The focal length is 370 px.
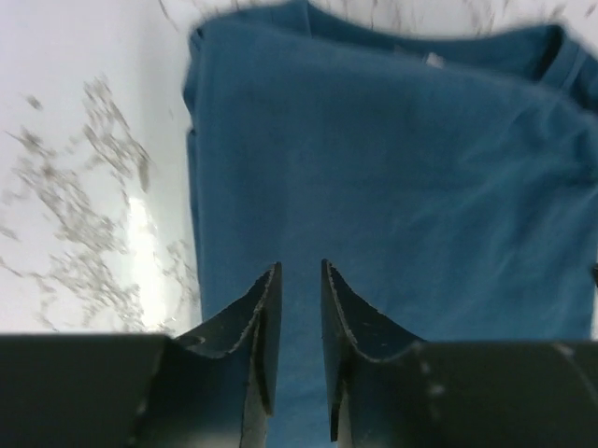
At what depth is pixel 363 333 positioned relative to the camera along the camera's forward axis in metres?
0.08

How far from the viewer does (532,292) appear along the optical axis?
0.811 feet

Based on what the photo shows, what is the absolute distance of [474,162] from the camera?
212mm

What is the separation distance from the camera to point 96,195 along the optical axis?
7.87 inches

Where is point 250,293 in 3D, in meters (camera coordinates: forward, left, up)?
(0.110, 0.016, -0.020)

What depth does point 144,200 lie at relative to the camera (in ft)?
0.67

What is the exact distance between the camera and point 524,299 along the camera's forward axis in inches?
9.71

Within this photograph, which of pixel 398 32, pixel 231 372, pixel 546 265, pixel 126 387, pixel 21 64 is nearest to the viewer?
pixel 126 387

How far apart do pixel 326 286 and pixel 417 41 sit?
0.552 ft

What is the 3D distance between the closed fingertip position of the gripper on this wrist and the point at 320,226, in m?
0.06

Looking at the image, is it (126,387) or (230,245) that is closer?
(126,387)

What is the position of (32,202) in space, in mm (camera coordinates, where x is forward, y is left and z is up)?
(194, 146, 13)

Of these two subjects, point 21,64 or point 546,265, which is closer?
point 21,64

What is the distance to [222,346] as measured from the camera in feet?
0.23

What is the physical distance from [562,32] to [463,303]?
18.7cm

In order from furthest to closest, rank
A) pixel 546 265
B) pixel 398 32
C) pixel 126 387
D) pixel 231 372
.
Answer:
pixel 546 265 → pixel 398 32 → pixel 231 372 → pixel 126 387

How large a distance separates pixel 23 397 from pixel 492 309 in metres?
0.26

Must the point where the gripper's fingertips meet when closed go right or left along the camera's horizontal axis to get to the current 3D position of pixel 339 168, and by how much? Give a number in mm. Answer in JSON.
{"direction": "right", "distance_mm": 21}

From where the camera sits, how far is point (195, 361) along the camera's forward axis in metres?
0.04

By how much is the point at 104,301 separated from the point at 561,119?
29.0 cm

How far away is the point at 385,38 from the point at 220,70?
0.333 feet

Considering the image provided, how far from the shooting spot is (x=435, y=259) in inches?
8.87

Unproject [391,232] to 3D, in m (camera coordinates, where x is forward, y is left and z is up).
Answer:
(0.215, -0.051, -0.004)

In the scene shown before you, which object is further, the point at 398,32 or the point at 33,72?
the point at 398,32

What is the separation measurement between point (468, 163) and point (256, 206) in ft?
0.41

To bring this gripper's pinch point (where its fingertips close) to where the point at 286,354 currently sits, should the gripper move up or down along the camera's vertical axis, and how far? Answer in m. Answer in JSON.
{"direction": "down", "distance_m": 0.056}

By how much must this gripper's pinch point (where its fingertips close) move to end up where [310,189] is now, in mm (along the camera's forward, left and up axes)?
(49, -5, 38)
